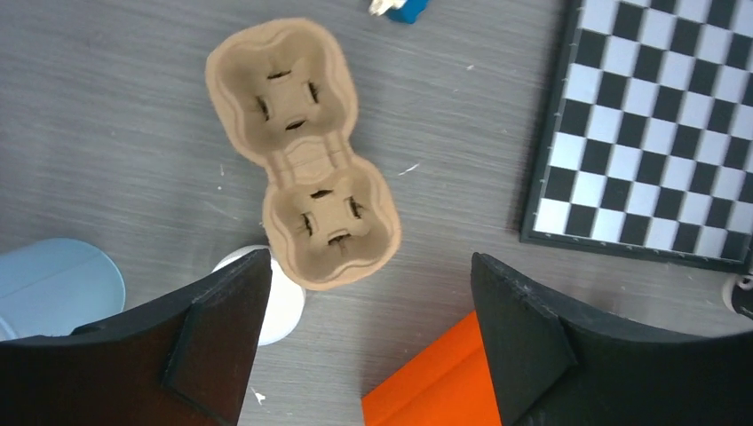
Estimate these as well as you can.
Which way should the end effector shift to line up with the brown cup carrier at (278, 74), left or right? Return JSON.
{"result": "left"}

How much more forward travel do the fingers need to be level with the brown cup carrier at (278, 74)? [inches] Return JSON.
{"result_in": 9.0}

